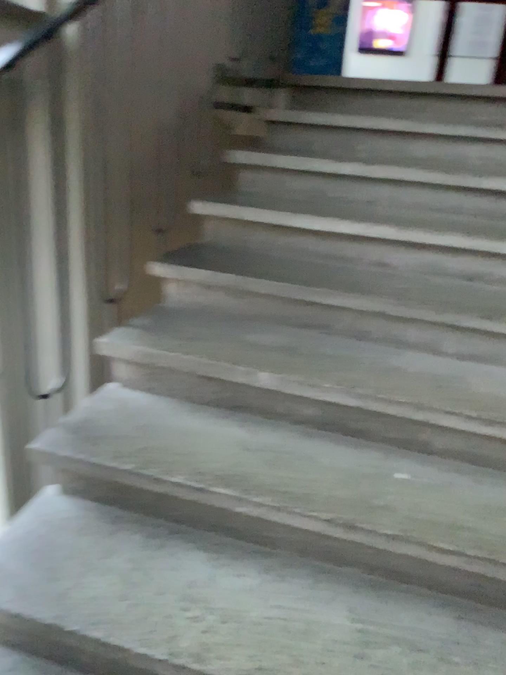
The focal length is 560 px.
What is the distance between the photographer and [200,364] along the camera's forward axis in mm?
1523

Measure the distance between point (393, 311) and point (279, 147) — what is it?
3.48 ft

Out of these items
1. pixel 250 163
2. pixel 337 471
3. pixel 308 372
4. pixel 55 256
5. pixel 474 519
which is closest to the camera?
pixel 474 519

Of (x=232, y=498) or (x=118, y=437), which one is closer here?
(x=232, y=498)

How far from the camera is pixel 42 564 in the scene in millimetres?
1231

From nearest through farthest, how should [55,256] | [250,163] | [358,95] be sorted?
1. [55,256]
2. [250,163]
3. [358,95]

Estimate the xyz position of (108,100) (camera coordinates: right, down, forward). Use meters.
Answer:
(-0.54, -0.87, 2.11)

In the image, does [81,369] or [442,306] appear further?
[81,369]

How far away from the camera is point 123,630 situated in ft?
3.59

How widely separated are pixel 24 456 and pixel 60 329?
1.70ft

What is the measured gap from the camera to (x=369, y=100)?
262cm

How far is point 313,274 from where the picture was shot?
185 centimetres

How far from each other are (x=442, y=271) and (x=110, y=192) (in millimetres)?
1304

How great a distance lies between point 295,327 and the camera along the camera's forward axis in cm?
176

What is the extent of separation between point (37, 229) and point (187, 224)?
0.94m

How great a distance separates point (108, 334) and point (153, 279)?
779 millimetres

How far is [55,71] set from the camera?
1.86 meters

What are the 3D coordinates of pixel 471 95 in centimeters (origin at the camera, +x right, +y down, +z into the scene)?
(98, -105, 249)

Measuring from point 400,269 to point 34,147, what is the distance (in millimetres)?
1275

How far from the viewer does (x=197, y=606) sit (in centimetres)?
115

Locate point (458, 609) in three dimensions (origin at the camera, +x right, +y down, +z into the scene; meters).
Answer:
(0.44, 0.59, 1.19)

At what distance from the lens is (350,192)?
85.6 inches

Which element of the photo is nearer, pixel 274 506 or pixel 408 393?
pixel 274 506
